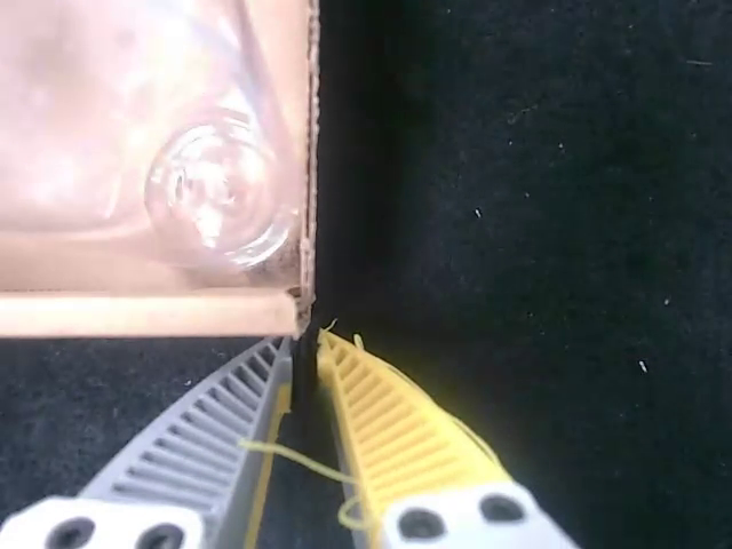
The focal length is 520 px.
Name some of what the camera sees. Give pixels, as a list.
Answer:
- cardboard box (148, 316)

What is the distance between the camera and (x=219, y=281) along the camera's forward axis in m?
0.14

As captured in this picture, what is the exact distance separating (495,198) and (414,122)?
0.03 m

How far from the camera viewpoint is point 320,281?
14.2 cm

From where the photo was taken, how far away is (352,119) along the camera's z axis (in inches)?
5.69

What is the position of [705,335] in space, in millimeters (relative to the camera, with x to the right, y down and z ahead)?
(94, 18, 139)

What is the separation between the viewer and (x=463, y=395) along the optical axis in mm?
139

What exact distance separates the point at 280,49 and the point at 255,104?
0.051ft

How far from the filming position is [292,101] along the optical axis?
0.14m

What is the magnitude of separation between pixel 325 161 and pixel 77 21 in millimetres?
78

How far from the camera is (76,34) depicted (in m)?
0.14

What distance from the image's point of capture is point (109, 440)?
0.460 ft

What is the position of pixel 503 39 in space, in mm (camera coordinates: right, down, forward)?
(42, -64, 146)

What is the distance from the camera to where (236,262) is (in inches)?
5.47

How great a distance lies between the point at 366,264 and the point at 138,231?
62 millimetres
